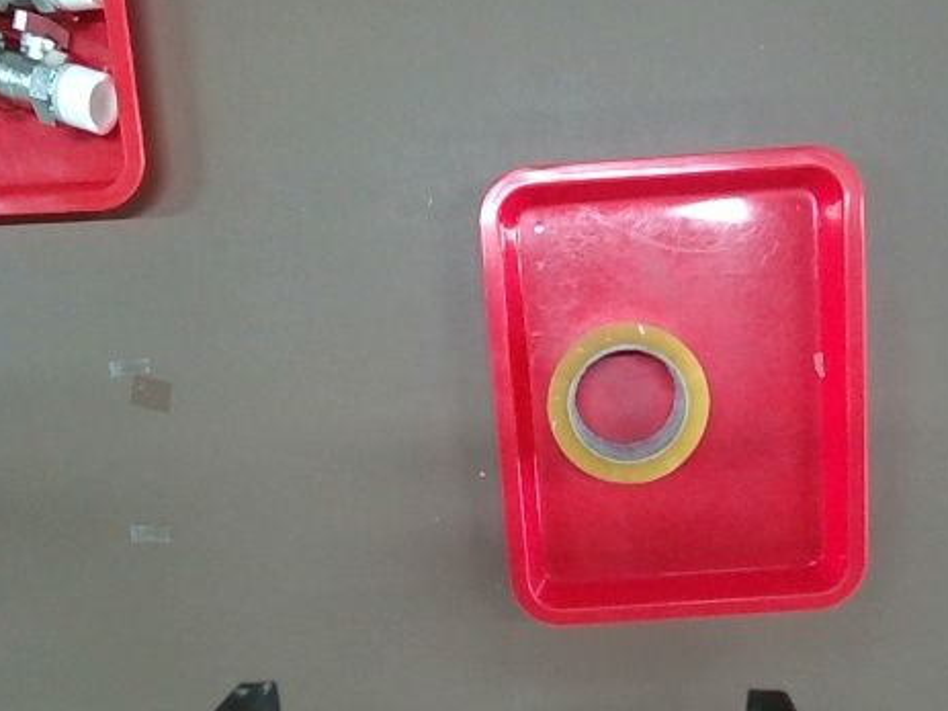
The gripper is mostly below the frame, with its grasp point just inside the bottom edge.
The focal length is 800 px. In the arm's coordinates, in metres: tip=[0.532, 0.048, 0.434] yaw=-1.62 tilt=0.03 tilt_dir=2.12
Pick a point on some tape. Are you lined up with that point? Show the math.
Tape: pixel (629, 470)
Where the gripper would land: (567, 429)
Gap right in the image ≈ 0.042 m
Gap up in the image ≈ -0.028 m
Image right, in the arm's axes = (cos(yaw), sin(yaw)) = (cos(-1.62), sin(-1.62)) = (-0.049, -0.999)
Image up, in the arm's axes = (-sin(yaw), cos(yaw)) = (0.999, -0.049)
Move = gap right × image right + gap up × image up = 0.042 × (-0.049, -0.999) + (-0.028) × (0.999, -0.049) = (-0.030, -0.041) m
Target = tip + move = (0.532, 0.048) + (-0.030, -0.041) = (0.502, 0.007) m
Length of the move = √((-0.030)² + (-0.041)²) = 0.051 m
Lined up (within 0.02 m)? 0.051 ≥ 0.02, so no
